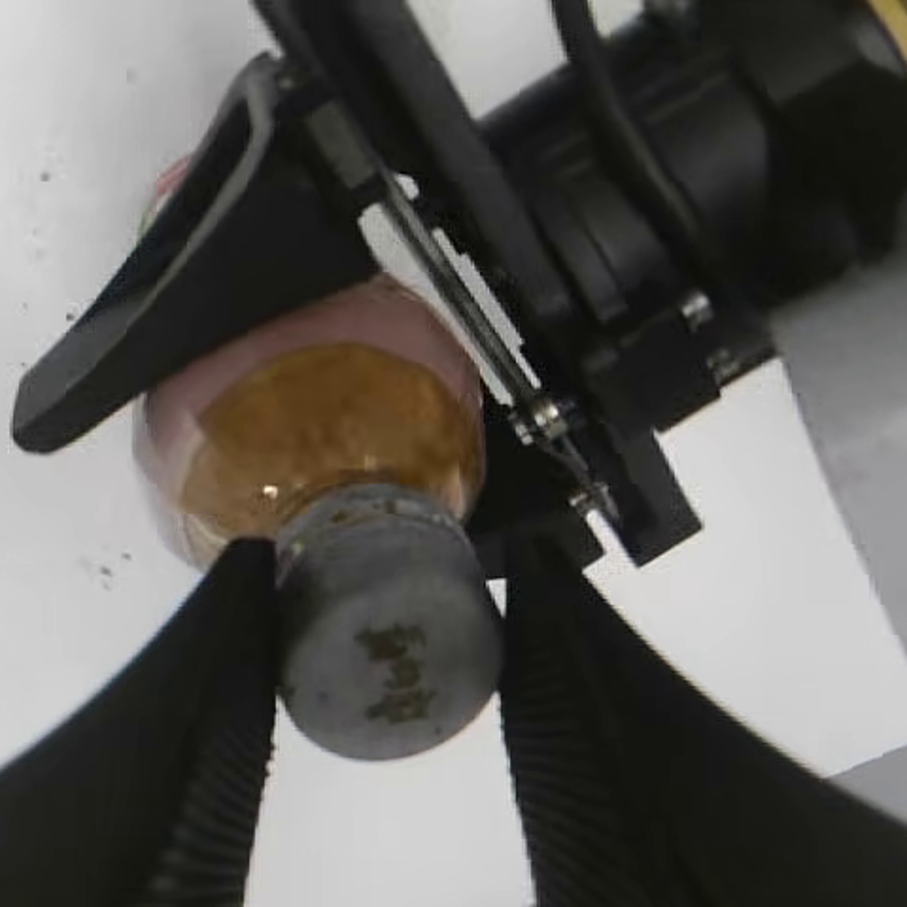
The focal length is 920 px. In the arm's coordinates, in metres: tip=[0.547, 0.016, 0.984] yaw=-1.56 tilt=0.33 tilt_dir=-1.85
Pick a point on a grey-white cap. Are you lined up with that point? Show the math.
Grey-white cap: pixel (384, 649)
Where the gripper would land: (394, 614)
Offset right in the image ≈ -0.005 m
Offset up in the image ≈ 0.006 m (as if seen from straight overhead; perspective puts the point's pixel below the landing spot)
Image right, in the arm's axes = (cos(yaw), sin(yaw)) = (cos(-1.56), sin(-1.56)) = (0.011, -1.000)
Image up, in the arm's axes = (-sin(yaw), cos(yaw)) = (1.000, 0.011)
Move = offset right × image right + offset up × image up = -0.005 × (0.011, -1.000) + 0.006 × (1.000, 0.011) = (0.006, 0.005) m
Goal = tip + move = (0.547, 0.016) + (0.006, 0.005) = (0.553, 0.021) m
Distance to move = √(0.006² + 0.005²) = 0.008 m
Lined up (within 0.02 m)? 0.008 < 0.02, so yes
